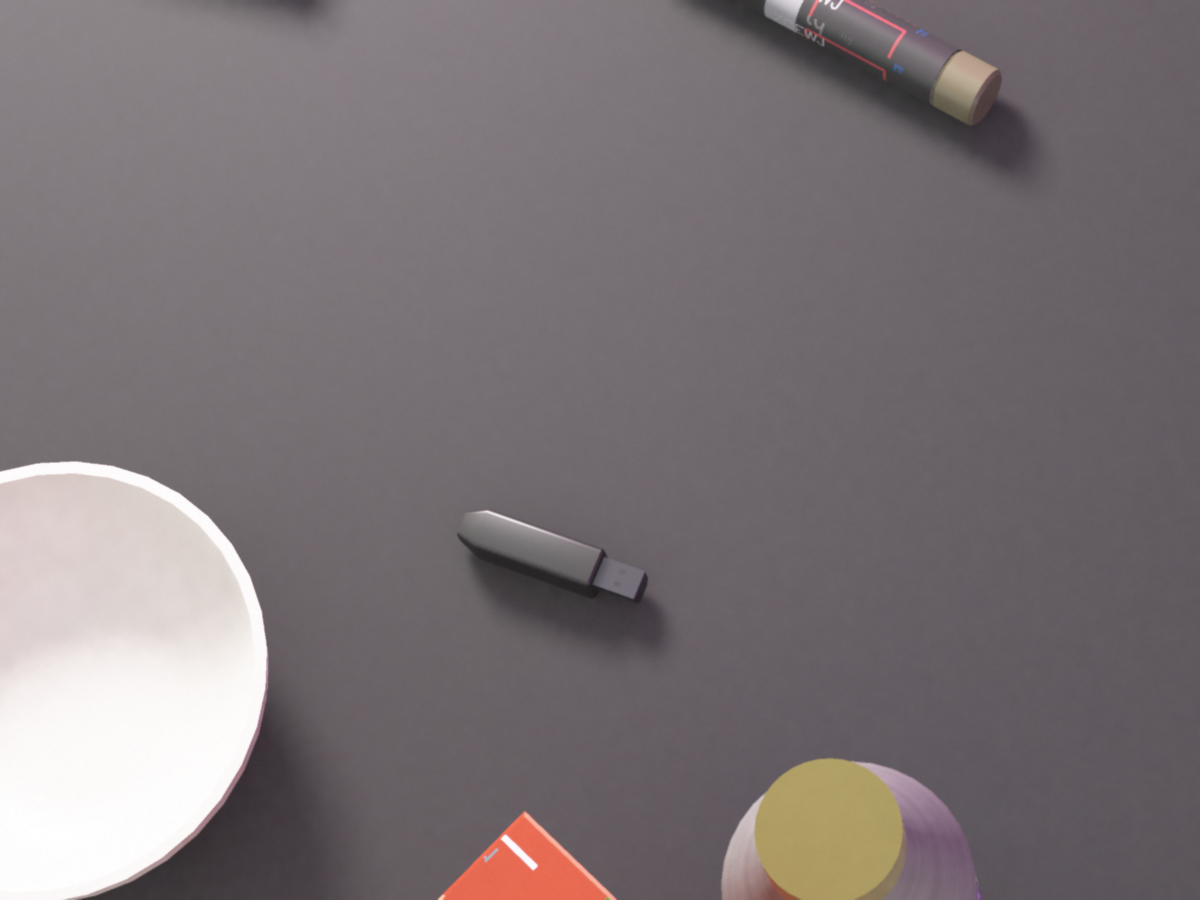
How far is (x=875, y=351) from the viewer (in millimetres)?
872

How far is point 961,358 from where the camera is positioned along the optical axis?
86.8cm

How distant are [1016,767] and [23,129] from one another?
335 millimetres

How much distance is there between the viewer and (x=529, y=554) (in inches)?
33.62

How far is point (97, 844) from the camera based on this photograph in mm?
849

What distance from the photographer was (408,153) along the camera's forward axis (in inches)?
35.96

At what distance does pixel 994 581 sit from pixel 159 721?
0.723ft

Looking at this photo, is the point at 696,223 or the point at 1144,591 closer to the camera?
the point at 1144,591

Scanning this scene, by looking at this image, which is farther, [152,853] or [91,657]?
[91,657]

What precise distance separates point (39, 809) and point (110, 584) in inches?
2.46

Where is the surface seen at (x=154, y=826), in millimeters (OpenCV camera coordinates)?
(-114, 97, 846)

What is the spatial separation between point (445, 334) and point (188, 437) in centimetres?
7.5

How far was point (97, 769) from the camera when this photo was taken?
860 millimetres

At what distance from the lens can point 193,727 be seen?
0.860 metres

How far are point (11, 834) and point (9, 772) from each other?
0.059 feet

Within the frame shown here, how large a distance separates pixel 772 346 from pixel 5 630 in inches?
8.57

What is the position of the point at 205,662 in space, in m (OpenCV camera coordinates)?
(-0.103, 0.056, 0.863)

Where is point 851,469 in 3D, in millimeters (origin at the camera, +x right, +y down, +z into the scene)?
(66, 5, 862)

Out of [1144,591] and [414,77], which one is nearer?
[1144,591]

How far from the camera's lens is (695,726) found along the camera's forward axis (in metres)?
0.844

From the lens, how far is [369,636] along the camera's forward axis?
0.866 meters
